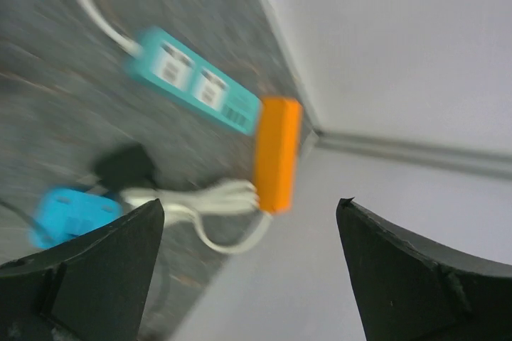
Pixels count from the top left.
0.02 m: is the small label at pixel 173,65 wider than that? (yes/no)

yes

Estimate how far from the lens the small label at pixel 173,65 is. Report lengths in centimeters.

The small label at pixel 173,65 sits about 29.6 cm away.

